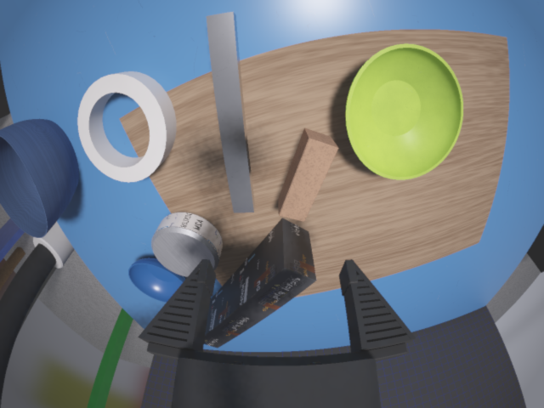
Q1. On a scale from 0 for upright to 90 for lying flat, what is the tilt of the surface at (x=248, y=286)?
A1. 0 degrees

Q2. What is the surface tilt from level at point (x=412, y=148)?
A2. 35 degrees

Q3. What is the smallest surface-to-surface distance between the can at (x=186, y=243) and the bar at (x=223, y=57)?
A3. 0.04 m

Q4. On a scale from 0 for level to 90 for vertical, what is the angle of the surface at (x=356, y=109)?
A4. 41 degrees

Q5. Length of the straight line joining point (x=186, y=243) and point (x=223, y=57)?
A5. 0.19 m

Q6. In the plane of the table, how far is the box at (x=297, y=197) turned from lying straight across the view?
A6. 73 degrees

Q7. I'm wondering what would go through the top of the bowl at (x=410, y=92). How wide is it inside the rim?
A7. 0.11 m

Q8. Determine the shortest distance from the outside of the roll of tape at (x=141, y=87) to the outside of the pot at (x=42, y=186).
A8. 0.04 m

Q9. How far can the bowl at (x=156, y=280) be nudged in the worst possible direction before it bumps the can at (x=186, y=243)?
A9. 0.01 m

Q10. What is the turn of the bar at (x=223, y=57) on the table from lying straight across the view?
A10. 87 degrees

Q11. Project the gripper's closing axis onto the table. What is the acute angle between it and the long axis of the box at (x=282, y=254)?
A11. 56 degrees

